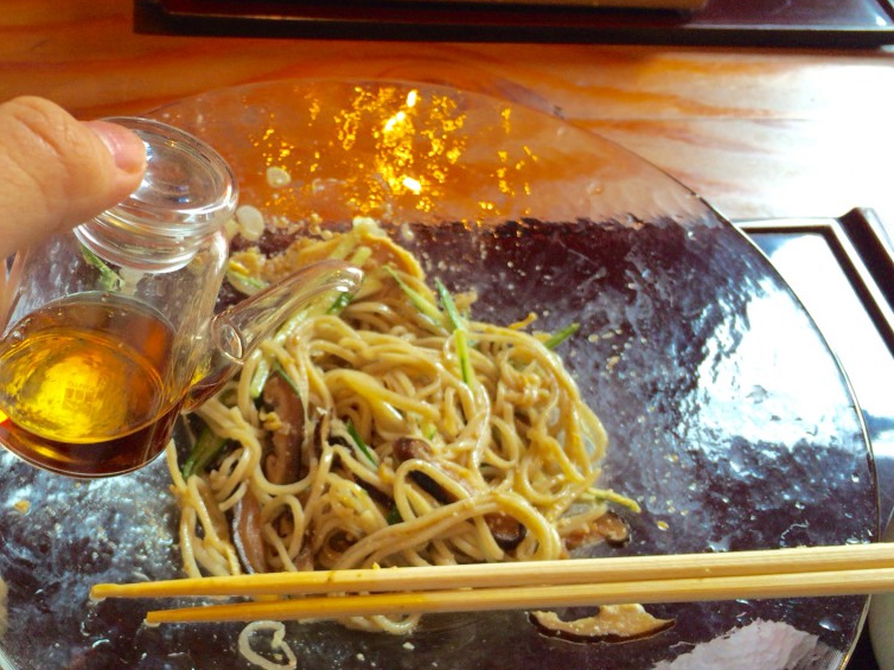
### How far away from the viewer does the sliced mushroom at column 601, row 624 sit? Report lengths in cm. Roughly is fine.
29

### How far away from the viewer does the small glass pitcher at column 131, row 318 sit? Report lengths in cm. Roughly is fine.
29

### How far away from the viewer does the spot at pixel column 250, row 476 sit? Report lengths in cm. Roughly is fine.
32

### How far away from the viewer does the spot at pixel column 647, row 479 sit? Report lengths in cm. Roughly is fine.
33

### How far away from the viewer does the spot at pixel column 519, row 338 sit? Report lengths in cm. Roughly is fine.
36

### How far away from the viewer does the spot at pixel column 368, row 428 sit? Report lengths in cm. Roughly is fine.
34

